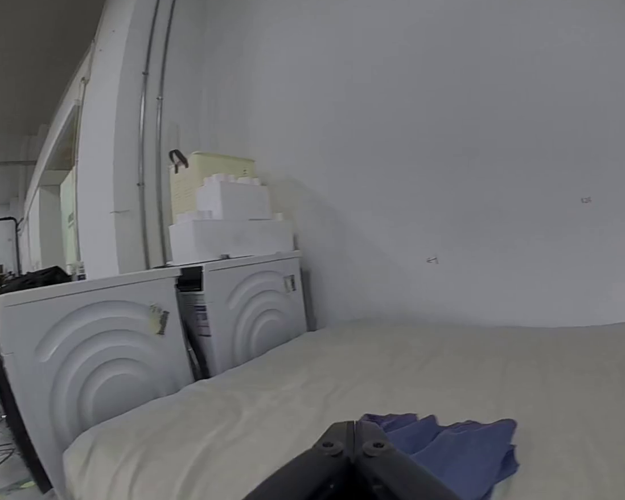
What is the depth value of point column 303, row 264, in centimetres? 165.8 cm.
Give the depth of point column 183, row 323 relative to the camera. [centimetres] 98.1 cm.
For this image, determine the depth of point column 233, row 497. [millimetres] 367 mm.
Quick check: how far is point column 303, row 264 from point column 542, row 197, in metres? 1.155 m.
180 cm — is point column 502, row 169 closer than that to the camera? Yes.
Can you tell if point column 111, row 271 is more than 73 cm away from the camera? Yes.
